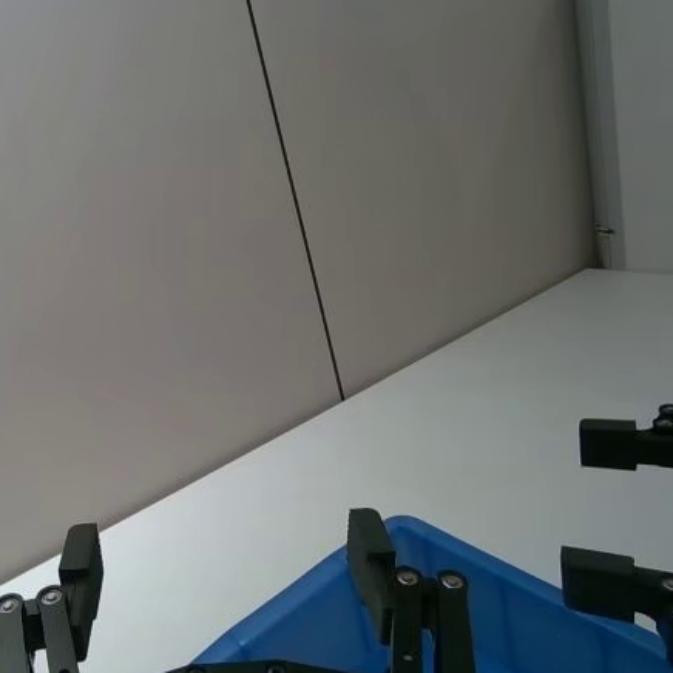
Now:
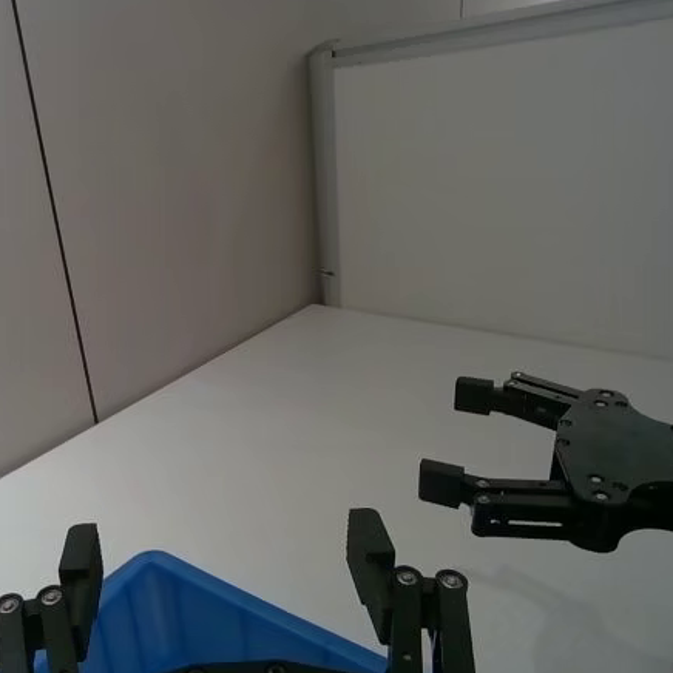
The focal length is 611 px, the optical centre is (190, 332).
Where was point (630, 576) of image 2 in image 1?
out of view
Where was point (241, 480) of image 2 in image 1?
[503, 458]
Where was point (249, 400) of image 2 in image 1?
[511, 375]
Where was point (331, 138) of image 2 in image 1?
[605, 72]
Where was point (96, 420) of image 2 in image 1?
[342, 397]
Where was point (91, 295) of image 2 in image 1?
[333, 273]
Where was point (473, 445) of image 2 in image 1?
out of view
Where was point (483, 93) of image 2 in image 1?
out of view
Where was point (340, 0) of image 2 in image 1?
out of view
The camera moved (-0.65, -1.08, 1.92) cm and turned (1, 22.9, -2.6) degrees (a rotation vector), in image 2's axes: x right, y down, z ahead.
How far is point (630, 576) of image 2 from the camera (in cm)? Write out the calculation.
Same point in image 1: out of view, so can't triangulate
Depth ≈ 38.3 cm
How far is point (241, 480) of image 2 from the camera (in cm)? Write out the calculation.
Same point in image 1: (503, 458)
Lens distortion: small
Without the rotation = (503, 458) rotated by (-1, -22.9, 2.6) degrees = (230, 463)
Shift in y = 463 − 480 = -17 px
Pixels from centre = 463 − 332 = 131 px
Depth = (focal length × move down − pixels from centre × move ahead) / shift = (611 × (-1.08) − 131 × 1.92) / (-17) = (-659.88 − 251.52) / (-17) = -911.4 / (-17) = 53.6 cm
